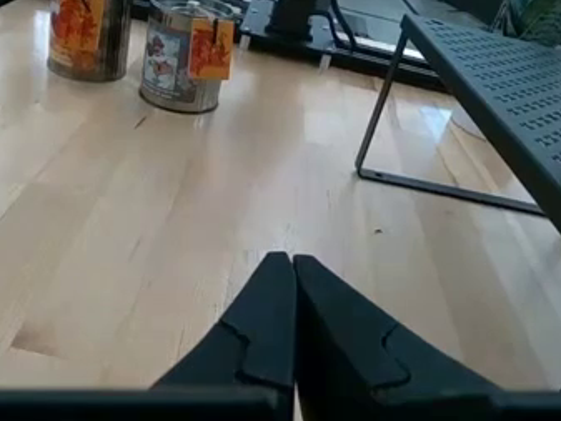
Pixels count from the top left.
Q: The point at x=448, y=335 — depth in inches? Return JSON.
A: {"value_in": 13.0}
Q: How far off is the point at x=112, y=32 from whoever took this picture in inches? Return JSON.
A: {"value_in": 18.8}
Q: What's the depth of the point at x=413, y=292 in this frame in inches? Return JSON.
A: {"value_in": 14.0}
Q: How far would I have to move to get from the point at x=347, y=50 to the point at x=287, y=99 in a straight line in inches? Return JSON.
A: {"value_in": 7.2}
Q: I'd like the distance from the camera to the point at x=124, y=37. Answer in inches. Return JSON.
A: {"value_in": 19.5}
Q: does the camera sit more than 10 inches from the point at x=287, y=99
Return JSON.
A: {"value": true}
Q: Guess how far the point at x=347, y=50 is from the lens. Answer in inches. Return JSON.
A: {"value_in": 27.8}
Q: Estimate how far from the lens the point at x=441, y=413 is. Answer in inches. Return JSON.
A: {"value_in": 1.9}
